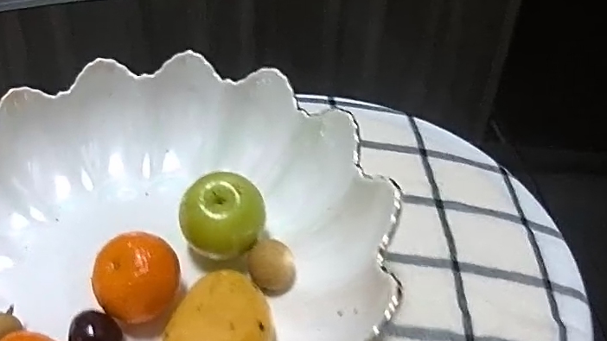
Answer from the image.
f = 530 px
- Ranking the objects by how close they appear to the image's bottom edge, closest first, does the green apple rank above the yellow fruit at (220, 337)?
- no
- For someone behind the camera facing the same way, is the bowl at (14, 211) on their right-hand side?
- no
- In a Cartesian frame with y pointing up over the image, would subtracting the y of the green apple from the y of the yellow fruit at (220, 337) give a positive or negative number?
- negative
